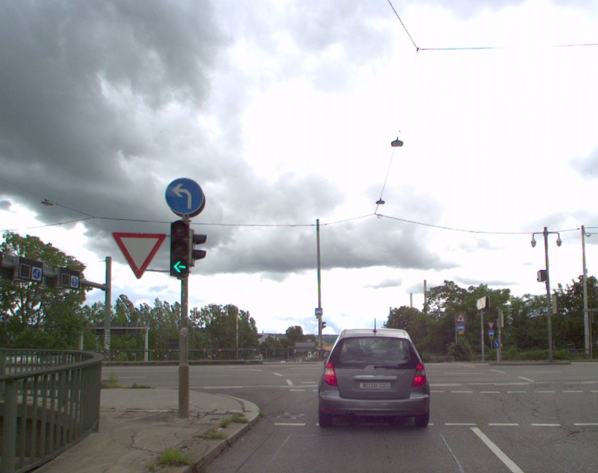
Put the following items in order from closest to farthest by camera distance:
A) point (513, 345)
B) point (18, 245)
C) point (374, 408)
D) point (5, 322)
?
point (374, 408) → point (513, 345) → point (5, 322) → point (18, 245)

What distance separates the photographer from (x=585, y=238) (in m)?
36.9

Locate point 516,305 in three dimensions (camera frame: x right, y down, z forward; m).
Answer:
(23.36, 7.02, 45.83)

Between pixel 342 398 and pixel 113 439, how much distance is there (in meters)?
3.06

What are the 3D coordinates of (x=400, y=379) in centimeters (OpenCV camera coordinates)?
(147, 201, 625)

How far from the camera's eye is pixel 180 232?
7.72 metres

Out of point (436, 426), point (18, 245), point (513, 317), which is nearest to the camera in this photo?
point (436, 426)

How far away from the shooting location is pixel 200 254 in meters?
8.17

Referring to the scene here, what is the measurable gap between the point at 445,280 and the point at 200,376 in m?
54.9

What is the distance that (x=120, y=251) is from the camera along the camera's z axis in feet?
25.8

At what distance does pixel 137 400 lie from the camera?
9316 millimetres

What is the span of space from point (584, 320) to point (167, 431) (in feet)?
131

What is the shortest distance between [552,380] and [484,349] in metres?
30.3

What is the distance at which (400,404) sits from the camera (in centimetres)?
609

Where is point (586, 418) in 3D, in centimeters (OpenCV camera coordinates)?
(493, 300, 680)

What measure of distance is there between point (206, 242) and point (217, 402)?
10.1ft

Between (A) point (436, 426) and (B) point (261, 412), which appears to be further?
(B) point (261, 412)

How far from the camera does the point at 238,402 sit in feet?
28.6

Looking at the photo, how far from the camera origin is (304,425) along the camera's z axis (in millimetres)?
6951

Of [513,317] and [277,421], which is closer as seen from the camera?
[277,421]

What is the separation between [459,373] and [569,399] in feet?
20.3

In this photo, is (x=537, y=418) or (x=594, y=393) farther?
(x=594, y=393)

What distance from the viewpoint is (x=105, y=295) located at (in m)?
36.0
